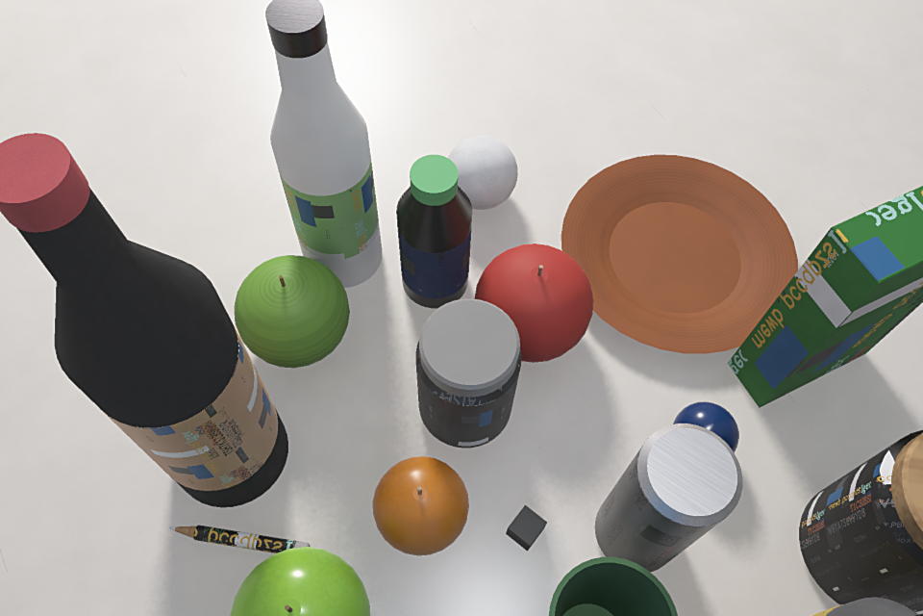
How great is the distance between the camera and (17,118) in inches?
26.17

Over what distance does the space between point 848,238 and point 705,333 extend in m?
0.17

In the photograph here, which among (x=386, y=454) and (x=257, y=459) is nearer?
(x=257, y=459)

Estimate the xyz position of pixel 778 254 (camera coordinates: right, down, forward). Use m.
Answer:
(0.242, -0.041, 0.601)

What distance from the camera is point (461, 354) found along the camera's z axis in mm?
455

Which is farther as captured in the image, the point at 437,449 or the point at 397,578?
the point at 437,449

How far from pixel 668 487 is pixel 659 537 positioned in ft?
0.14

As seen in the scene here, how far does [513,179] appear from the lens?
1.969 ft

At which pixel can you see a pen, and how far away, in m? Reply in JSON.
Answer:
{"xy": [238, 539], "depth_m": 0.494}

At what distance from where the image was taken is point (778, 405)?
0.56 m

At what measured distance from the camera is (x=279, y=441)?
503 millimetres

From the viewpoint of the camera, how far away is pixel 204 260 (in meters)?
0.60

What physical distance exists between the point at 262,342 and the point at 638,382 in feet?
0.86

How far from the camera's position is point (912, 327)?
0.59 meters

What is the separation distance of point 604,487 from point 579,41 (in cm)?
41.5

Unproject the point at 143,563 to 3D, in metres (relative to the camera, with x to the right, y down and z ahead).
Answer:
(-0.200, 0.160, 0.495)

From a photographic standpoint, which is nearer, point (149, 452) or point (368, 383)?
point (149, 452)

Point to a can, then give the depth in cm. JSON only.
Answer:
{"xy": [669, 496], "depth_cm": 38.7}

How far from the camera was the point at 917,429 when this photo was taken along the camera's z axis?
54.9 cm
